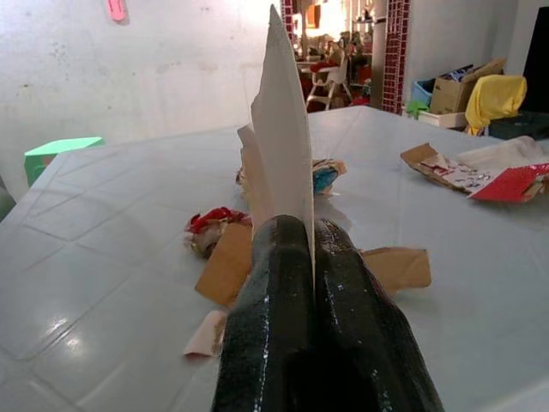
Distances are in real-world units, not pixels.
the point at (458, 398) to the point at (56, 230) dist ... 16.8 in
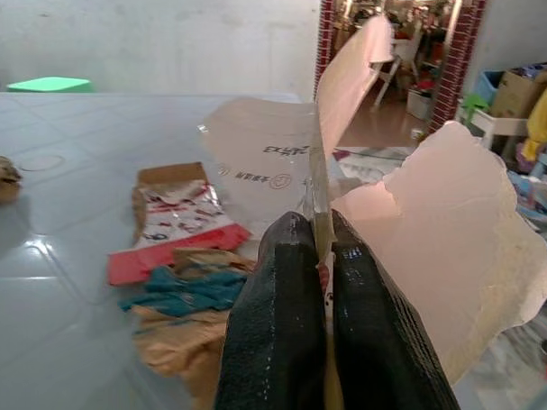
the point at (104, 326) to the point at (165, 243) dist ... 3.2 in
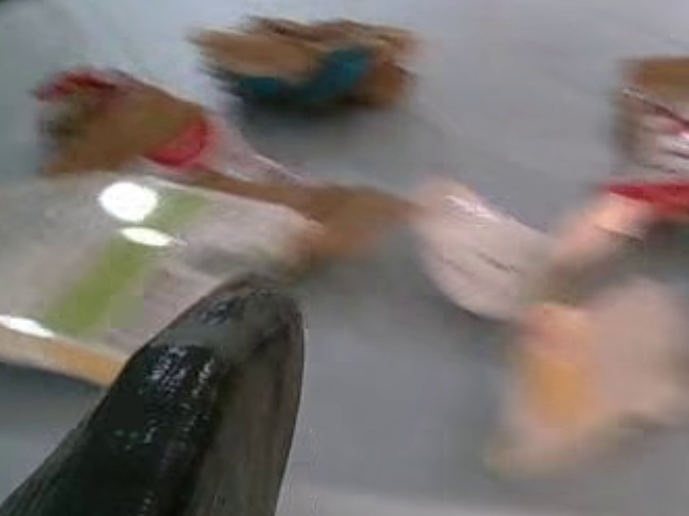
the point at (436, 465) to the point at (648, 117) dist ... 10.2 in
